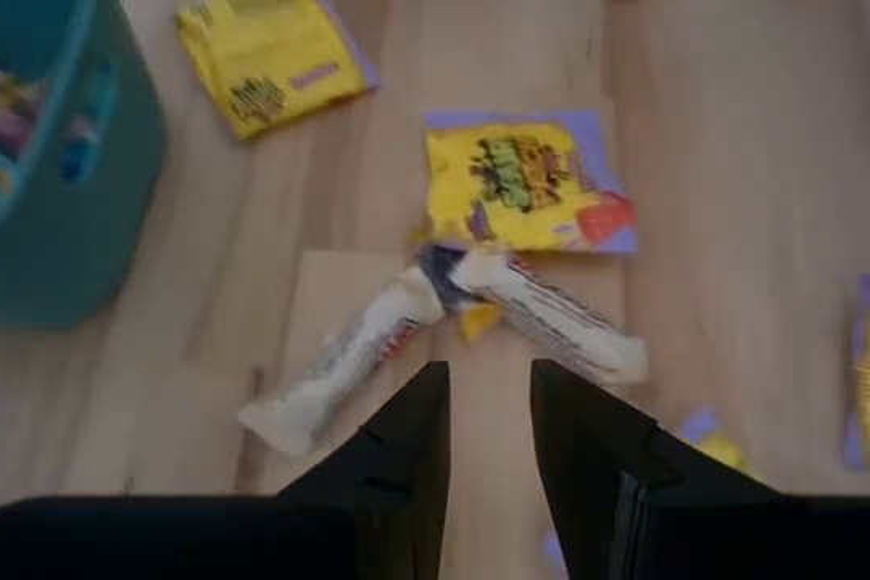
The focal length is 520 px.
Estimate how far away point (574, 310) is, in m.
0.196
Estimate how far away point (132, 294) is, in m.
0.208
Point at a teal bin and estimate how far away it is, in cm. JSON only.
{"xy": [33, 273], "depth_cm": 15.7}
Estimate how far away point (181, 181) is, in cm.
22.6
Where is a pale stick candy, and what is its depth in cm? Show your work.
Pixel: (287, 418)
Opposite edges: (264, 439), (435, 294)
Size in pixels = sqrt((435 - 264)^2 + (439 - 294)^2) = 224 px
Physical size ≈ 8.1 cm
Depth = focal length * physical size / size in pixels = 520 * 8.1 / 224 = 18.8 cm
